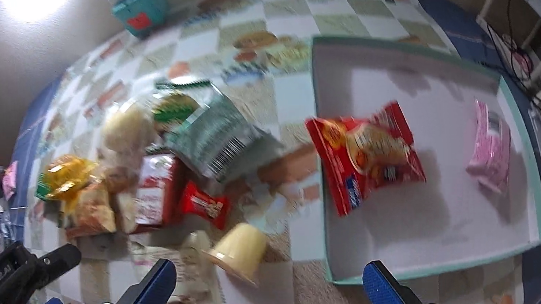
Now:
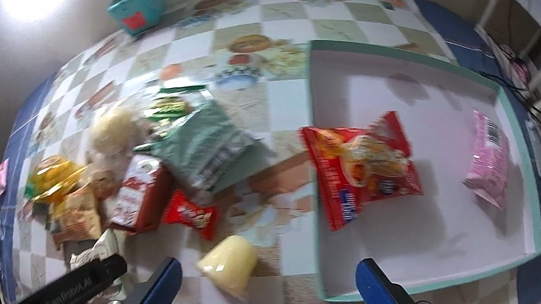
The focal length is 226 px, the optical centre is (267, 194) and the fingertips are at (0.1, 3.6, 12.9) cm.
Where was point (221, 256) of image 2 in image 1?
[232, 244]
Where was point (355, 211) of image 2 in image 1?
[361, 198]
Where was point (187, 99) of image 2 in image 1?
[196, 95]
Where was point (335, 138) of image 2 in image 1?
[339, 128]
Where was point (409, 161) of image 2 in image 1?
[411, 149]
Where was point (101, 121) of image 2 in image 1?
[113, 119]
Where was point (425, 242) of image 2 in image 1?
[429, 228]
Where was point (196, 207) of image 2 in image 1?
[208, 198]
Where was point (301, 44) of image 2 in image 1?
[305, 39]
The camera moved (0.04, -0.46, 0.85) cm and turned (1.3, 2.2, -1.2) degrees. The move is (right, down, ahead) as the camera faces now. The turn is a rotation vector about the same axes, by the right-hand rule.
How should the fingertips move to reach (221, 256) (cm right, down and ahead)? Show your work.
In image 1: (232, 244)
Lens distortion: small
With the camera's turn undone = (232, 244) rotated by (-1.3, -2.2, 1.2) degrees = (222, 249)
Disparity in y = 249 - 256 = -7 px, too small to triangulate
Estimated depth: about 14.5 cm
Right of the camera: about -3.1 cm
Down from the camera: about 4.2 cm
Offset = (right, down, depth) - fingertips = (-3.1, 4.2, 14.5) - (0.1, 3.6, 12.9) = (-3.2, 0.6, 1.6) cm
Would the fingertips close on that exact spot? maybe
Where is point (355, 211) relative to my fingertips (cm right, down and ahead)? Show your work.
In image 1: (361, 198)
Lens distortion: small
With the camera's turn undone = (361, 198) rotated by (-1.3, -2.2, 1.2) degrees = (351, 205)
Disparity in y = 205 - 211 = -6 px, too small to triangulate
Estimated depth: about 14.6 cm
Right of the camera: about 6.1 cm
Down from the camera: about 1.2 cm
Offset = (right, down, depth) - fingertips = (6.1, 1.2, 14.6) - (0.1, 3.6, 12.9) = (6.0, -2.4, 1.7) cm
Would the fingertips close on that exact spot? no
